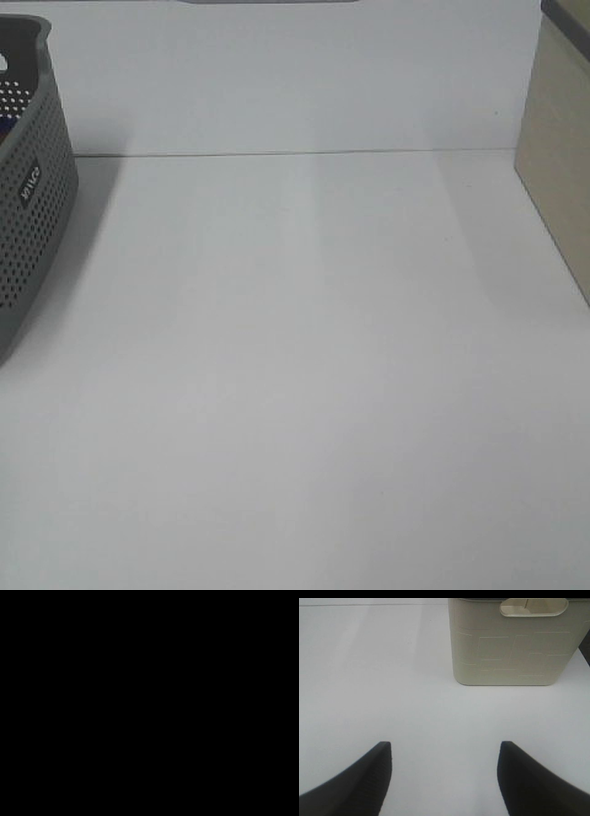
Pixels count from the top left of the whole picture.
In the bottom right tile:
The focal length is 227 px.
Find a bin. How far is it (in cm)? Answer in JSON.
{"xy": [513, 648], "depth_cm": 35.1}
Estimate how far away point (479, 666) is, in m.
0.383
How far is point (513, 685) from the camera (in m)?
0.426
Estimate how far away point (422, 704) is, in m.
0.398
